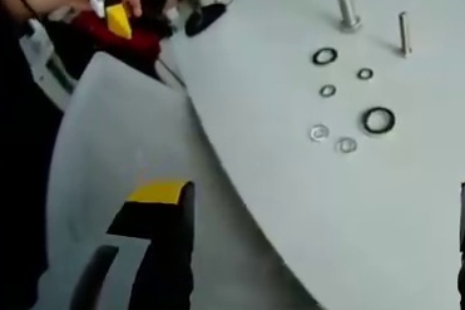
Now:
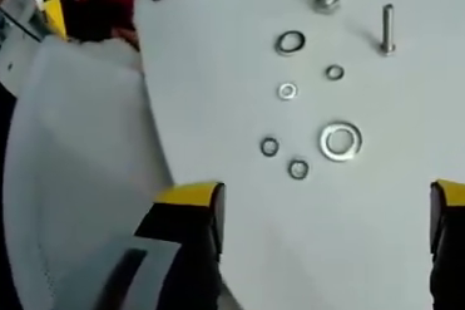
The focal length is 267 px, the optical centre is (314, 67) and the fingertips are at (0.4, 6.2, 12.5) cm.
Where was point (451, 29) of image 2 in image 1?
[457, 31]
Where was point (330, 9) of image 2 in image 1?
[354, 29]
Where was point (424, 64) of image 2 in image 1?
[437, 60]
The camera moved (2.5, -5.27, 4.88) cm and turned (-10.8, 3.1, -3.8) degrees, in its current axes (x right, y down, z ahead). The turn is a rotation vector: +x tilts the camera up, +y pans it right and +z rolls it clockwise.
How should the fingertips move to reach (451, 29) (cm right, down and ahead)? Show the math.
Same point in image 1: (457, 31)
Lens distortion: significant, but it mostly cancels in the depth
With the camera's turn undone = (457, 31) rotated by (10.8, -3.1, 3.8) degrees = (448, -11)
Parallax in y = -11 - 29 = -40 px
Pixels from centre = -11 - 67 = -78 px
Depth = (focal length * move down - pixels from centre * move ahead) / parallax = (267 * (-5.27) - (-78) * 4.88) / (-40) = (-1407.09 - (-380.64)) / (-40) = -1026.45 / (-40) = 25.7 cm
Right of the camera: about 14.7 cm
Down from the camera: about -4.1 cm
Offset = (right, down, depth) - fingertips = (14.7, -4.1, 25.7) - (0.4, 6.2, 12.5) = (14.3, -10.3, 13.2) cm
Is that point where the fingertips would close? no
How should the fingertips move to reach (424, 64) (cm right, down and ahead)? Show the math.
Same point in image 1: (437, 60)
Lens distortion: significant, but it mostly cancels in the depth
With the camera's turn undone = (437, 60) rotated by (10.8, -3.1, 3.8) degrees = (424, 17)
Parallax in y = 17 - 64 = -47 px
Pixels from centre = 17 - 67 = -50 px
Depth = (focal length * move down - pixels from centre * move ahead) / parallax = (267 * (-5.27) - (-50) * 4.88) / (-47) = (-1407.09 - (-244)) / (-47) = -1163.09 / (-47) = 24.7 cm
Right of the camera: about 10.8 cm
Down from the camera: about -0.3 cm
Offset = (right, down, depth) - fingertips = (10.8, -0.3, 24.7) - (0.4, 6.2, 12.5) = (10.4, -6.5, 12.2) cm
Is that point where the fingertips would close? no
